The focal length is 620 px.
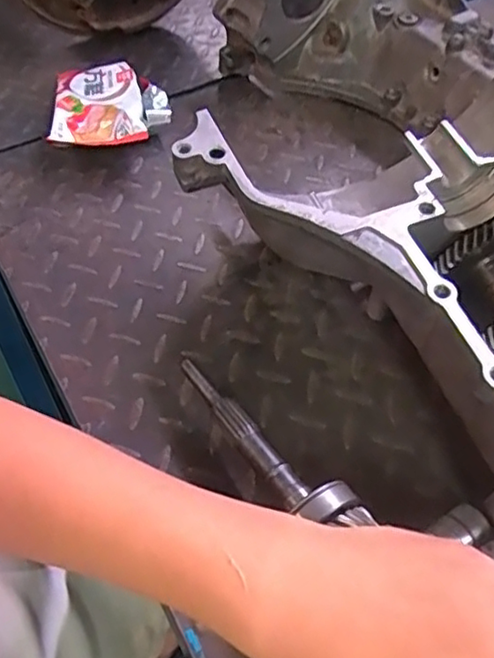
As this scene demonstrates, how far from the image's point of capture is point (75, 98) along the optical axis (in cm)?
59.2

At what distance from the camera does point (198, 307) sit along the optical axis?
18.13 inches

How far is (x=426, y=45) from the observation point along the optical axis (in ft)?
1.860

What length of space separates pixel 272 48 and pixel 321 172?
0.457 ft

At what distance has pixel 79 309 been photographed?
0.455 metres

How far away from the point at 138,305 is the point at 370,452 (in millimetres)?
196

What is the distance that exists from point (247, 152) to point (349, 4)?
6.94 inches

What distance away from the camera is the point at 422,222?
1.190ft

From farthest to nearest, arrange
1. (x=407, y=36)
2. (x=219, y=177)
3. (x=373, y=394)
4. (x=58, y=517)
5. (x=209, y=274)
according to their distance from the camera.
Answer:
(x=407, y=36) → (x=209, y=274) → (x=373, y=394) → (x=219, y=177) → (x=58, y=517)

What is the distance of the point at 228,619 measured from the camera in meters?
0.244

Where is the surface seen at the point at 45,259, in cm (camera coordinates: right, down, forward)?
(-16.3, -5.6, 48.6)

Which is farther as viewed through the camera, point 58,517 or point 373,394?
point 373,394

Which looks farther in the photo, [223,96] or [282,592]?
[223,96]

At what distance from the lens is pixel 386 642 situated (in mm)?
233

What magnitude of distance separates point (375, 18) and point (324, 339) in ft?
1.105

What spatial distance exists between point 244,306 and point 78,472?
211 mm

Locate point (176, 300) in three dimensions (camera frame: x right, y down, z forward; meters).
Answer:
(-0.053, -0.022, 0.463)

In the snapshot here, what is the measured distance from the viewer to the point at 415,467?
0.399m

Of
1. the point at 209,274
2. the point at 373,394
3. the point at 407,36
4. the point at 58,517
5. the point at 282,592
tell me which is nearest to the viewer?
the point at 282,592

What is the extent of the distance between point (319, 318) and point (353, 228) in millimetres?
118

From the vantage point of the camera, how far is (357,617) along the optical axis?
0.775ft

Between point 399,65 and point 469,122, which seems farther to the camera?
point 399,65

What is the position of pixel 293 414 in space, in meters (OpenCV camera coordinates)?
(0.030, 0.056, 0.413)
